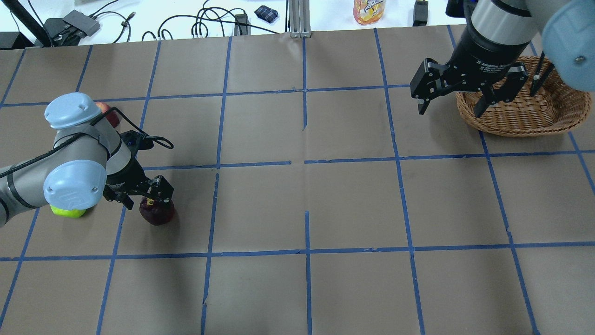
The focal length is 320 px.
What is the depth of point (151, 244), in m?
0.809
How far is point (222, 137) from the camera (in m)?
0.936
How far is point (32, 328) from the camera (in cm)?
74.6
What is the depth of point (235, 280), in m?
0.768
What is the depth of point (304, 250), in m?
0.787
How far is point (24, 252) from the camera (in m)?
0.824
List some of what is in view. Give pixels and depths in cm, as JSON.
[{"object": "black power adapter", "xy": [420, 8], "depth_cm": 116.1}, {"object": "grey adapter box", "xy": [89, 25], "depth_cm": 122.8}, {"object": "orange juice bottle", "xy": [365, 12], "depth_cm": 114.3}, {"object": "dark blue checkered pouch", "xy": [267, 14], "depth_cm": 120.6}, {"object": "aluminium frame post", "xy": [300, 26], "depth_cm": 102.7}]
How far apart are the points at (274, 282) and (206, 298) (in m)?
0.160
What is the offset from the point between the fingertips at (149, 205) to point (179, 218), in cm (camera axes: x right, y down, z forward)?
5.2, 4.0, 5.3
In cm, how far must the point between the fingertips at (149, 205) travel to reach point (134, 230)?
10.3
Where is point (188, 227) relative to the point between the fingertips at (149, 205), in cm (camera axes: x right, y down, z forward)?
7.6, 6.2, 4.5
